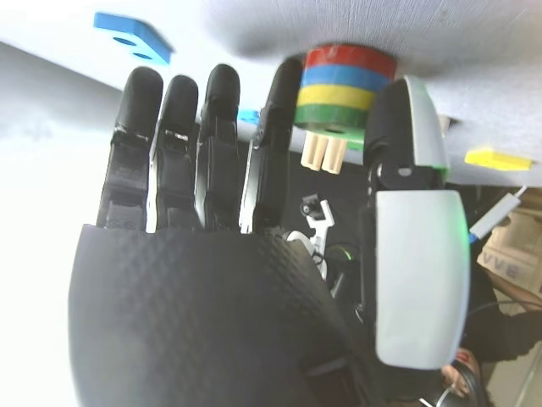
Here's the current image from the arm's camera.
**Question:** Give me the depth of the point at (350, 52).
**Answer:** About 112mm from the camera.

